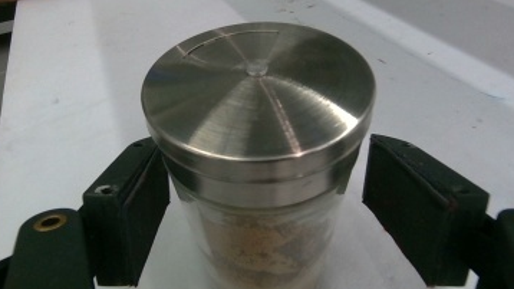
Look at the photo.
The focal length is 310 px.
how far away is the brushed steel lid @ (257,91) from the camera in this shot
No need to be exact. Roughly 6 cm from the viewpoint.
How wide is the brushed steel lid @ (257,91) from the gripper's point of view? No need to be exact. About 4 cm, judging by the image.
